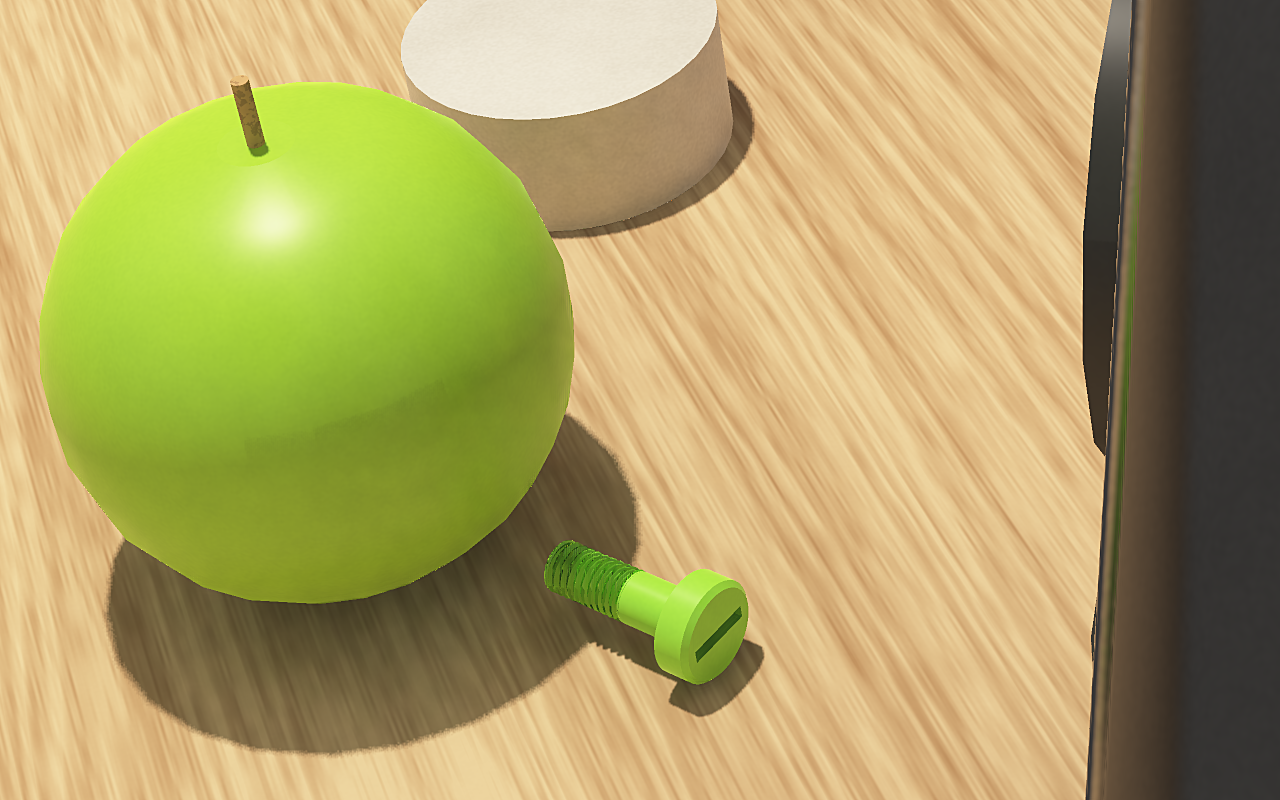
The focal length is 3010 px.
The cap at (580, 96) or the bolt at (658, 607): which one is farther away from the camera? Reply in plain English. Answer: The cap is deeper.
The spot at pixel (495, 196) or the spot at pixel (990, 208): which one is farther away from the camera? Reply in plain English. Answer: The spot at pixel (990, 208) is deeper.
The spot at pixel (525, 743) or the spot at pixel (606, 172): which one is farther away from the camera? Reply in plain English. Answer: The spot at pixel (606, 172) is deeper.
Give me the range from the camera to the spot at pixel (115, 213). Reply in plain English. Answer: 16.0 inches.
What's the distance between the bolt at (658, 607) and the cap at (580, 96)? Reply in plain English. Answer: Straight line: 4.3 inches.
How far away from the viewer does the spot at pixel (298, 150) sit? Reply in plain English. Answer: 15.9 inches, roughly.
